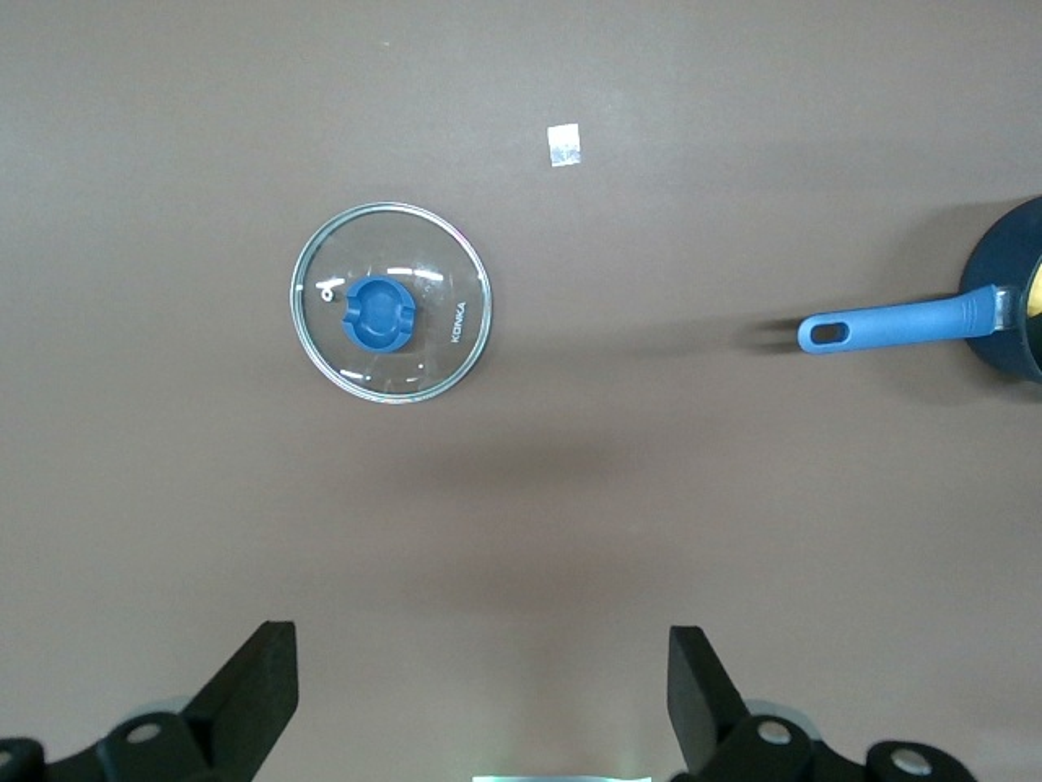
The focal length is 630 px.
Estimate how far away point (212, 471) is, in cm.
58.4
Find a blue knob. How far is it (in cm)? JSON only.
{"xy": [381, 308], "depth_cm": 49.1}
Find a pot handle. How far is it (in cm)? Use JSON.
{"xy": [964, 316], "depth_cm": 45.8}
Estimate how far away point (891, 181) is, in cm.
51.7
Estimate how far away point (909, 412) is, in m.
0.567
